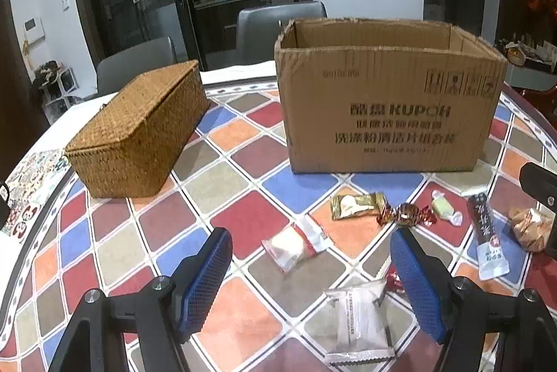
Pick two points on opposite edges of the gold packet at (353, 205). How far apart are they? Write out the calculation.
Physical size ≈ 5.9 cm
Endpoints: (330, 208), (386, 201)
Apparent size = √((386 − 330)² + (208 − 201)²) = 56 px
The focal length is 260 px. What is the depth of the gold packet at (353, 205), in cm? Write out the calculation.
Distance from the camera = focal length × physical size ÷ apparent size = 260 × 5.9 ÷ 56 = 27.4 cm
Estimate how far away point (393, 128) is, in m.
0.25
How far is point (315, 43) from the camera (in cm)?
33.5
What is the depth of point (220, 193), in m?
0.30
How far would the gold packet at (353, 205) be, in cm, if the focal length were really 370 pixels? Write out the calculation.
Distance from the camera = focal length × physical size ÷ apparent size = 370 × 5.9 ÷ 56 = 39.0 cm
